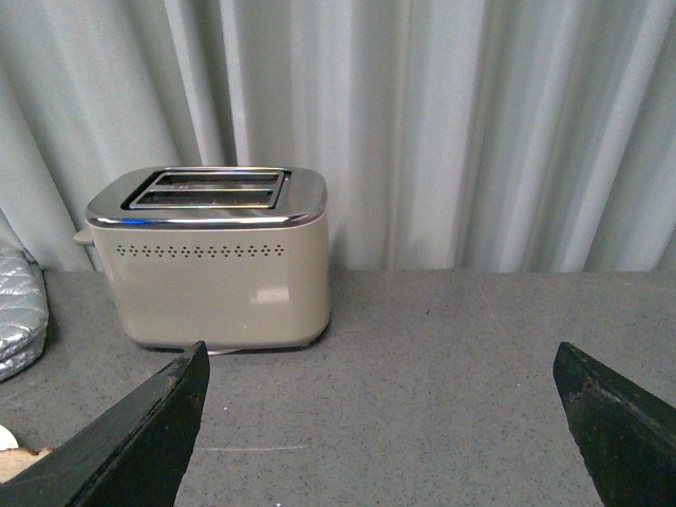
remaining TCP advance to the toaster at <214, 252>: 29.4 centimeters.
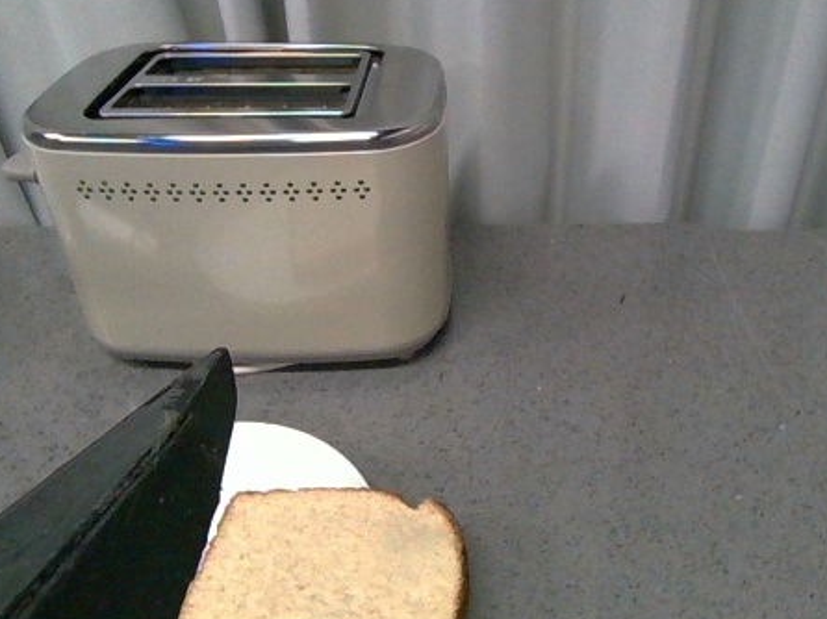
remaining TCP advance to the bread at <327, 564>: 14.6 centimeters.
